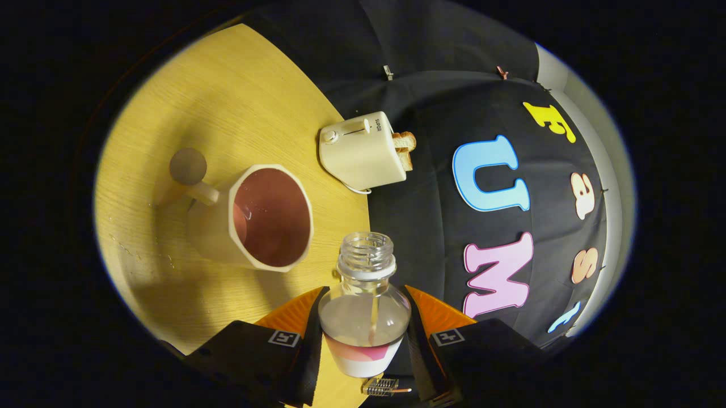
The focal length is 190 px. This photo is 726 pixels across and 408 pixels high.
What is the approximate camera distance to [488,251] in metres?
0.53

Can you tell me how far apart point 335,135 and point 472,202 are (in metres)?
0.50

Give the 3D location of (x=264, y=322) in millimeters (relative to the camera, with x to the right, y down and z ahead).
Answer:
(-61, 74, 77)

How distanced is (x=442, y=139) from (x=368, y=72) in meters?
0.58

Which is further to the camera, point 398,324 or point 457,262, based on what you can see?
point 457,262

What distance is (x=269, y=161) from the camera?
0.815ft

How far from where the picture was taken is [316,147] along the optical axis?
39.4 cm

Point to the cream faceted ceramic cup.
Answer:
[255,221]

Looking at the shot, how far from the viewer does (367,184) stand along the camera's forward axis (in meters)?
0.49

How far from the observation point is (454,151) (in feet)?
2.02

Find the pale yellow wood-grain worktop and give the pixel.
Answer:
(227, 113)

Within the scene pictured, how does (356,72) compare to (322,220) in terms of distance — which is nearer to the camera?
(322,220)

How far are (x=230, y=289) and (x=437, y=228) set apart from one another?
595 millimetres

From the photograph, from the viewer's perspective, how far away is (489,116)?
1.925 ft

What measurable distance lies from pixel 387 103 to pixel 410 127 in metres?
0.24

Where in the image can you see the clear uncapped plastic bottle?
[364,306]

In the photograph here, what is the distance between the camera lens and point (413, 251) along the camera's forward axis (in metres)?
0.61

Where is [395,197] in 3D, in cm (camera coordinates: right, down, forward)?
(10.0, -5.7, 65.3)

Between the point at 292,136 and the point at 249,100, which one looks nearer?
the point at 249,100

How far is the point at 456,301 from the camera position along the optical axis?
1.756ft
